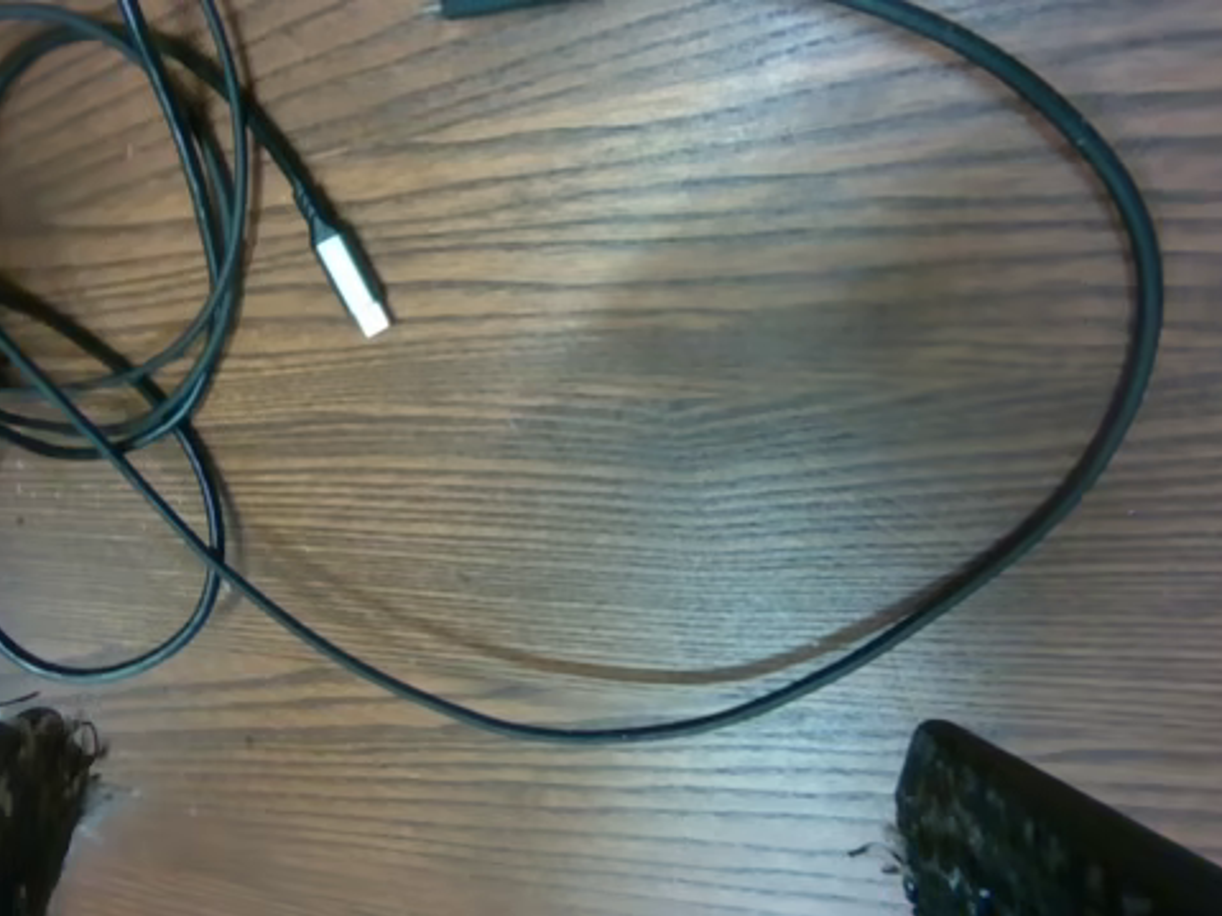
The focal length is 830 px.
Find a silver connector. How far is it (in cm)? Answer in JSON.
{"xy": [348, 279], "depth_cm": 22.4}
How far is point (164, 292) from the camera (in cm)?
25.7
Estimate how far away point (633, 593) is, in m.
0.233
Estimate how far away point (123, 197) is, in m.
0.250
